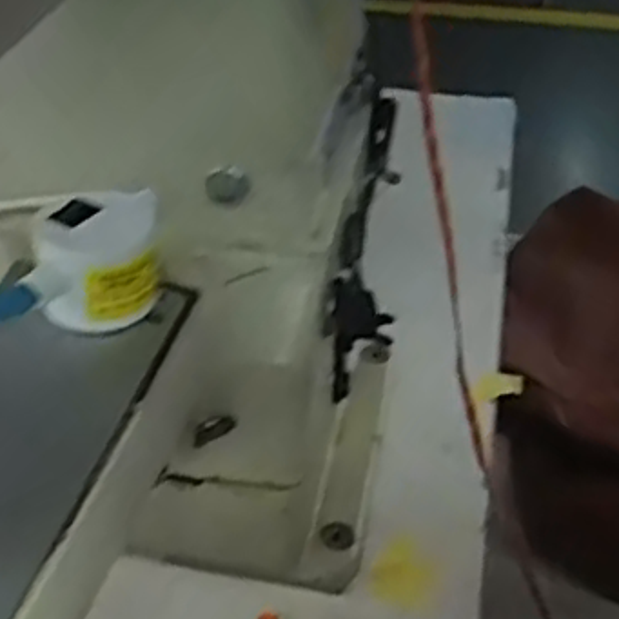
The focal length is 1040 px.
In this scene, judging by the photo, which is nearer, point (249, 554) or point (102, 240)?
point (102, 240)

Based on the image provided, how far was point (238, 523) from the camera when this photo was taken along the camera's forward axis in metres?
0.433

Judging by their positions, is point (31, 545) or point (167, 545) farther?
point (167, 545)

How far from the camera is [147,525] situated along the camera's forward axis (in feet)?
1.442

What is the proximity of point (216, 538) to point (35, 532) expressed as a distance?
0.580 ft

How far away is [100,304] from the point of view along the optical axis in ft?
1.042

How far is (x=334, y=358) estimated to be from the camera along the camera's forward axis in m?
0.459

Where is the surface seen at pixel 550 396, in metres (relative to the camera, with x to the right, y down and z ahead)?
(0.164, 0.059, 0.704)

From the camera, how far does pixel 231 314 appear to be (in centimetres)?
34.9

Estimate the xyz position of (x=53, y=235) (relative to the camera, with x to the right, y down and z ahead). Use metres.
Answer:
(-0.077, -0.023, 0.315)

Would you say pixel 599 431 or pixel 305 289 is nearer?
pixel 305 289

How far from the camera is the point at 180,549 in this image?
0.441 meters

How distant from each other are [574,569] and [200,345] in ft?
1.426

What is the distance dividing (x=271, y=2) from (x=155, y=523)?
22.8 centimetres

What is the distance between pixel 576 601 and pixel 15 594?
1.696 ft

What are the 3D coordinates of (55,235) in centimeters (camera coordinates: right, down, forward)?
(-7.7, -2.3, 31.5)

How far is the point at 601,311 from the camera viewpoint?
817 mm

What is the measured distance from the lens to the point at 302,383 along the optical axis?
37.9 cm

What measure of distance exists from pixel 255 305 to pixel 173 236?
4.0 centimetres

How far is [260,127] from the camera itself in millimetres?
342

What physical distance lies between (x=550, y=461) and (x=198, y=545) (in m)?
0.315

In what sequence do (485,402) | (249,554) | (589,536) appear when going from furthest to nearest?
(589,536) > (485,402) > (249,554)

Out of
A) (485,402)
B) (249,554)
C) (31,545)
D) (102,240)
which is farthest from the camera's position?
(485,402)
